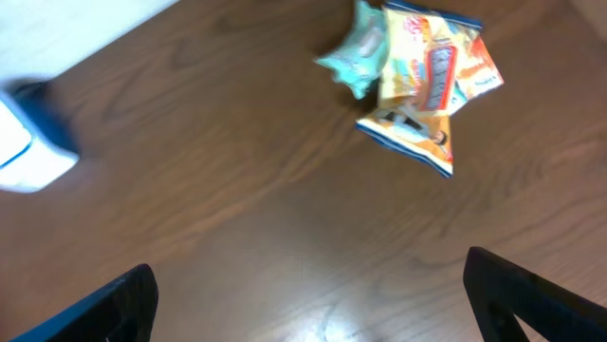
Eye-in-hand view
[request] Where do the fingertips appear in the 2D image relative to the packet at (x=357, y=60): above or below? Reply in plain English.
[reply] In the 2D image, the fingertips are below the packet at (x=357, y=60).
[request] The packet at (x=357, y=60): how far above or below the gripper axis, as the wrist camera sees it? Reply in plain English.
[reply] The TCP, moving up or down in the tool frame to center on the packet at (x=357, y=60), needs to go 3.3 cm up.
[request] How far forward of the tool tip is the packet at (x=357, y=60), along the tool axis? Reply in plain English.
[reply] The fingertips would draw level with the packet at (x=357, y=60) after a forward move of 36.7 cm.
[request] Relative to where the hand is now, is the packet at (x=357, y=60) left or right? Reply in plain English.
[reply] Relative to my fingers, the packet at (x=357, y=60) is on my right.
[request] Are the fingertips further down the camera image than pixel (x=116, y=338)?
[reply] No.
